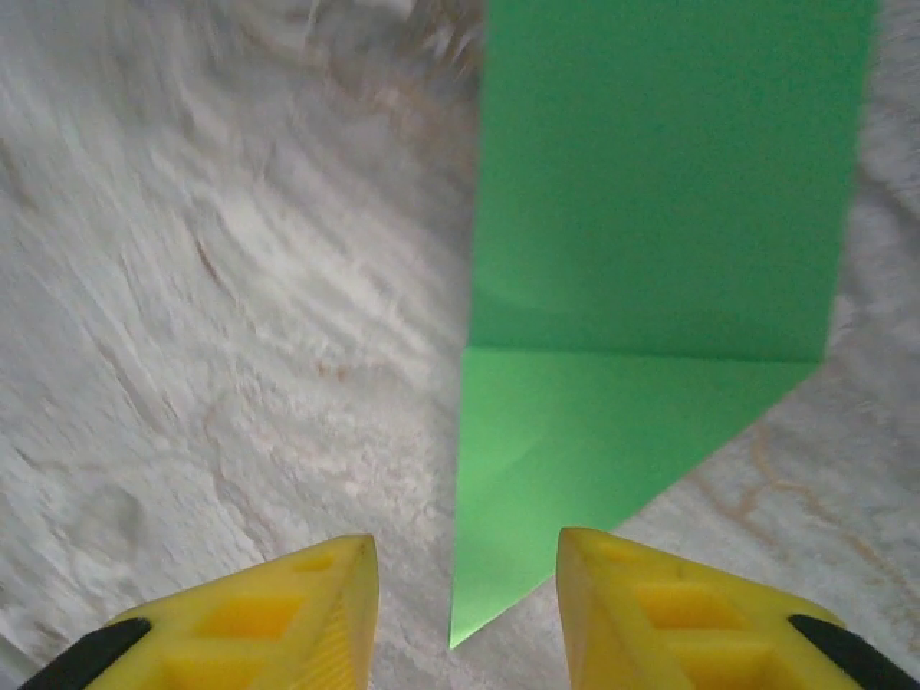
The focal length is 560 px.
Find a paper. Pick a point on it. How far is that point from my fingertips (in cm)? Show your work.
Where the fingertips would meet: pixel (468, 558), depth ≈ 9.3 cm
Paper: pixel (669, 143), depth ≈ 15.5 cm
Ahead = object depth - fingertip depth = 15.5 - 9.3 = 6.2 cm
Right of the fingertips ≈ 5.6 cm
Down from the fingertips ≈ -9.2 cm
Straight-line distance = √(ahead² + right² + down²) = √(6.2² + 5.6² + (-9.2)²) = 12.4 cm
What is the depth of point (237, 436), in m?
0.199
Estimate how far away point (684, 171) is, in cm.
15.4
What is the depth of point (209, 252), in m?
0.200
